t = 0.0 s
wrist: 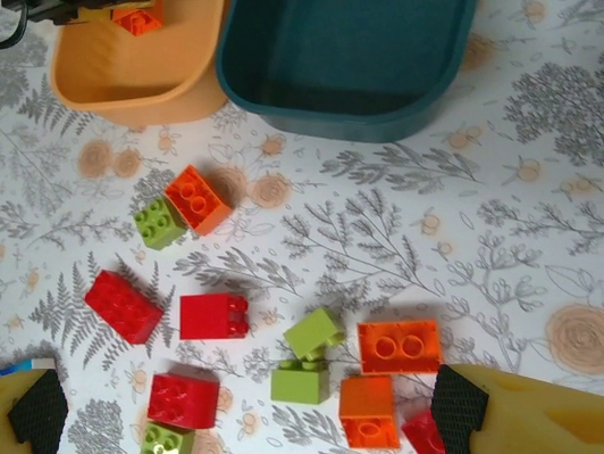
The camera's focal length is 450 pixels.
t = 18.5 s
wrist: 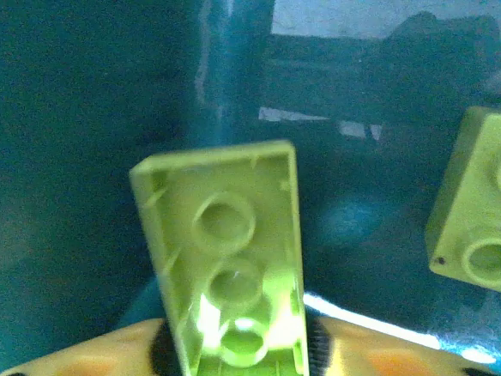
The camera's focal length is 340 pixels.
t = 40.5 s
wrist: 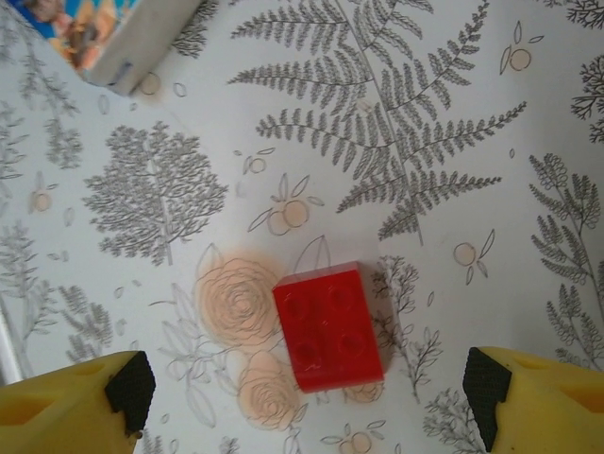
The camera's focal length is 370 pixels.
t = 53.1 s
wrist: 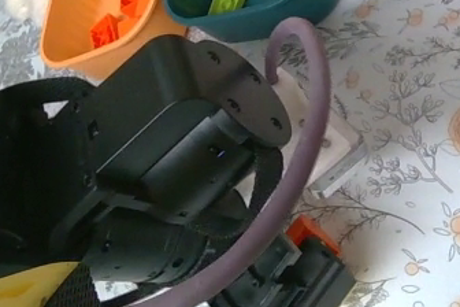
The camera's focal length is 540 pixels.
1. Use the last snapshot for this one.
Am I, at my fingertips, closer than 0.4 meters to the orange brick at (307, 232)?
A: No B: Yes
B
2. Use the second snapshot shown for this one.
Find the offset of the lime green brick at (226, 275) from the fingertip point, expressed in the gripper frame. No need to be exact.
Left: 0.00 meters, then up: 0.02 meters, then forward: 0.00 meters.
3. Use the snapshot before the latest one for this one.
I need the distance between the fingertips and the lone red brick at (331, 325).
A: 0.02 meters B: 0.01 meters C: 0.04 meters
C
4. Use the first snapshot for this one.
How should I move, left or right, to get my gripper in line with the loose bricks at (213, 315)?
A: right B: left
B
